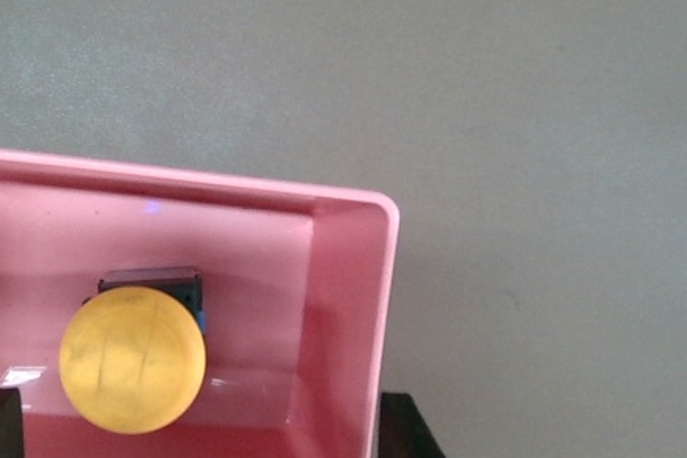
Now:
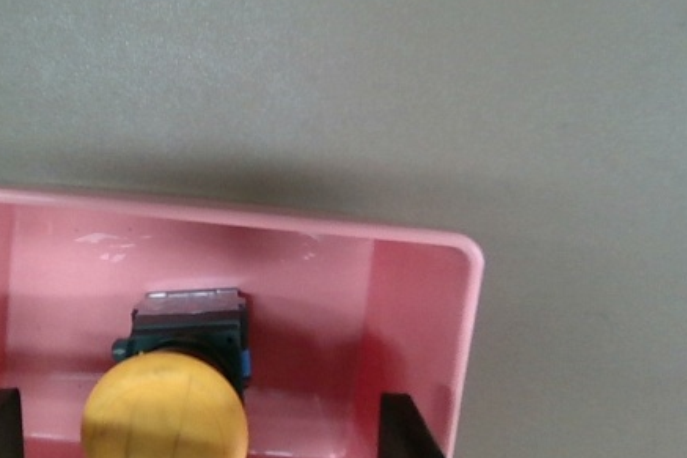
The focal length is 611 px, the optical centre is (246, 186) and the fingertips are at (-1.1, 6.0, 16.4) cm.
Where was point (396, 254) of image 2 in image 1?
[331, 221]
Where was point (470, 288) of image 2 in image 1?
[389, 241]
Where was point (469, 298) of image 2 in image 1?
[388, 249]
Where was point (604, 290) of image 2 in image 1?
[509, 269]
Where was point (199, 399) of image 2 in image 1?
[164, 322]
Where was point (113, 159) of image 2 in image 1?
[83, 148]
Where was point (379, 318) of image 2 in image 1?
[318, 288]
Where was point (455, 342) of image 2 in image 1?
[377, 287]
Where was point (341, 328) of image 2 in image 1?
[285, 303]
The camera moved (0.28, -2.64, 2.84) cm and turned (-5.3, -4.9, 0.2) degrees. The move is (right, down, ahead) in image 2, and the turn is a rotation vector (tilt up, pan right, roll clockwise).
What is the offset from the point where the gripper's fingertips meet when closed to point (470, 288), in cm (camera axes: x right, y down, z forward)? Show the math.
Match in image 1: (389, 241)
Lens distortion: small
Without the rotation = (389, 241) rotated by (5.3, 4.9, -0.2) degrees = (445, 184)
Disparity in y = 184 - 288 = -104 px
Pixels from centre = 184 - 186 = -2 px
Depth = (focal length × move down - pixels from centre × move ahead) / disparity = (611 × (-2.64) - (-2) × 2.84) / (-104) = (-1613.04 - (-5.68)) / (-104) = -1607.36 / (-104) = 15.5 cm
Right of the camera = (x - centre x) × depth / focal length = (470 - 246) × 15.5 / 611 = 5.7 cm
Down from the camera = (y - centre y) × depth / focal length = (288 - 186) × 15.5 / 611 = 2.6 cm
From the fingertips = (right, down, depth) - fingertips = (5.7, 2.6, 15.5) - (-1.1, 6.0, 16.4) = (6.8, -3.4, -0.9) cm
Would the fingertips close on that exact spot? no
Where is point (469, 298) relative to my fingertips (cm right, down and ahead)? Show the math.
Match in image 1: (388, 249)
Lens distortion: small
Without the rotation = (388, 249) rotated by (5.3, 4.9, -0.2) degrees = (444, 192)
Disparity in y = 192 - 298 = -106 px
Pixels from centre = 192 - 186 = 6 px
Depth = (focal length × move down - pixels from centre × move ahead) / disparity = (611 × (-2.64) - 6 × 2.84) / (-106) = (-1613.04 - 17.04) / (-106) = -1630.08 / (-106) = 15.4 cm
Right of the camera = (x - centre x) × depth / focal length = (469 - 246) × 15.4 / 611 = 5.6 cm
Down from the camera = (y - centre y) × depth / focal length = (298 - 186) × 15.4 / 611 = 2.8 cm
From the fingertips = (right, down, depth) - fingertips = (5.6, 2.8, 15.4) - (-1.1, 6.0, 16.4) = (6.7, -3.2, -1.0) cm
Would the fingertips close on that exact spot? no
